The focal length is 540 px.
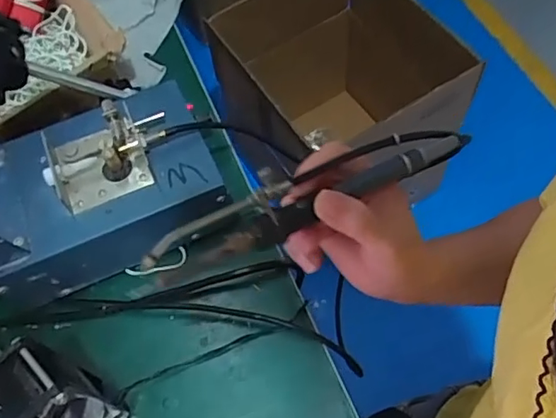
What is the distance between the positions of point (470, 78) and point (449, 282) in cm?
67.0

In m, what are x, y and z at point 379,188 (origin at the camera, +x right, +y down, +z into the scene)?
(0.060, -0.012, 0.323)

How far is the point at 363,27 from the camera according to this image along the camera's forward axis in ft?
4.55

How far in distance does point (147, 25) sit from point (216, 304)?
317 millimetres

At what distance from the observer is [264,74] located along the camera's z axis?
4.236ft

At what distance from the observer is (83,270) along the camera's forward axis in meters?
0.41

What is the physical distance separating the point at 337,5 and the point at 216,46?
1.557ft

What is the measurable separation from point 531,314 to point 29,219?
0.33 m

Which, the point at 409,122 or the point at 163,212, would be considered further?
the point at 409,122

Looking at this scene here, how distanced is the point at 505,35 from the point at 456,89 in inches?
28.17

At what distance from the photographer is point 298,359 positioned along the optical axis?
40.2 centimetres

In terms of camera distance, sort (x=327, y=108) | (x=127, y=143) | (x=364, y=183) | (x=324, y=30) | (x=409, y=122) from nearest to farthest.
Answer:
(x=364, y=183)
(x=127, y=143)
(x=409, y=122)
(x=324, y=30)
(x=327, y=108)

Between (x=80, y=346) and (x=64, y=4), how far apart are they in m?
0.31

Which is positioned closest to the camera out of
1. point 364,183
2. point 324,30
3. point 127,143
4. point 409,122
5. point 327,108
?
point 364,183

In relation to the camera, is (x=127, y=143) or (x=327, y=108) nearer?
(x=127, y=143)

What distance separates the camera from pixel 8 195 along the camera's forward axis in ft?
1.28

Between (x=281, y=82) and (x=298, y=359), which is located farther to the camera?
(x=281, y=82)

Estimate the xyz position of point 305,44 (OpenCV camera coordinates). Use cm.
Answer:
(6.4, -38.7, 128.0)

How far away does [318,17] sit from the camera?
48.45 inches

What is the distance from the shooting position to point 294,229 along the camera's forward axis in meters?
0.30

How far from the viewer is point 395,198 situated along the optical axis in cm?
33.2

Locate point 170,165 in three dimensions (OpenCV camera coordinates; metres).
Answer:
(-0.079, -0.032, 0.400)

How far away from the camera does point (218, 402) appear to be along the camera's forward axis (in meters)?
0.39
